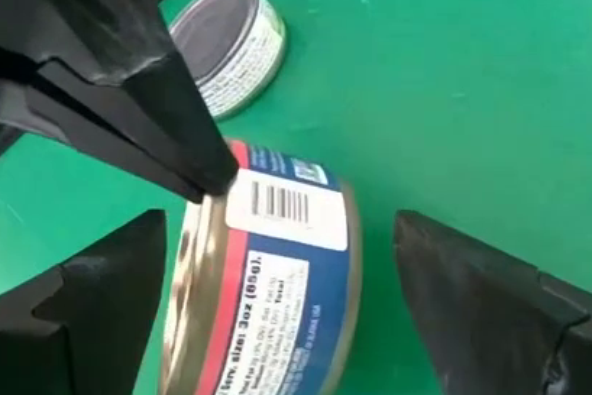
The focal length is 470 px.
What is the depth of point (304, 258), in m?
0.122
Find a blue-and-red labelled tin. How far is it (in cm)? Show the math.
Location: (265, 284)
Endpoints: (175, 266), (358, 296)
Apparent size = sqrt((358 - 175)^2 + (296 - 266)^2) = 185 px
True size ≈ 5.1 cm
Depth = focal length * true size / apparent size = 470 * 5.1 / 185 = 13.0 cm
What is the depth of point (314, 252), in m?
0.123
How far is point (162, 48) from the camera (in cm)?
12.3
